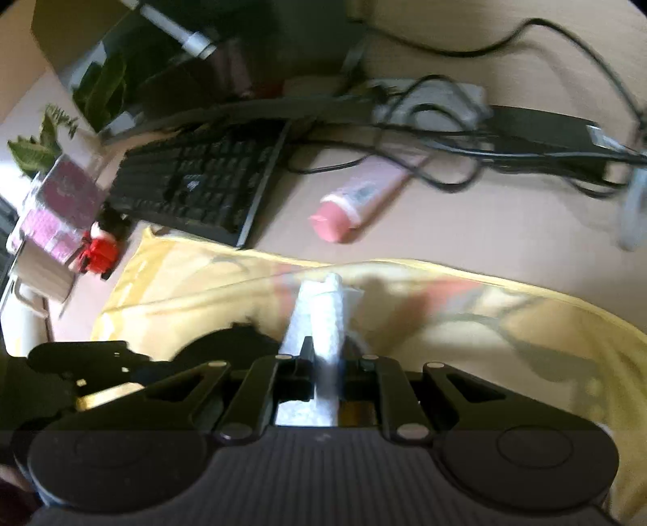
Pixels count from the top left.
Prompt: What is the direct line distance between the spot at pixel (468, 353) and the spot at pixel (143, 283)?
(A) 675 mm
(B) 2752 mm
(C) 1363 mm
(D) 335 mm
Response: D

Prompt: Depth comparison between the spot at pixel (118, 75) and the spot at pixel (468, 353): which is farther?
(A) the spot at pixel (118, 75)
(B) the spot at pixel (468, 353)
Response: A

Prompt: What's the distance to the spot at pixel (365, 308) from the camera position?
(A) 195 mm
(B) 124 mm
(C) 50 mm
(D) 78 mm
Response: A

Prompt: If you stretched a string from the spot at pixel (413, 195) straight to the spot at pixel (365, 308), how long would it be?
(A) 53 mm
(B) 102 mm
Response: B

Prompt: What's the range from the camera to the spot at pixel (171, 121)?
(A) 922 mm
(B) 633 mm
(C) 435 mm
(D) 299 mm
Response: D

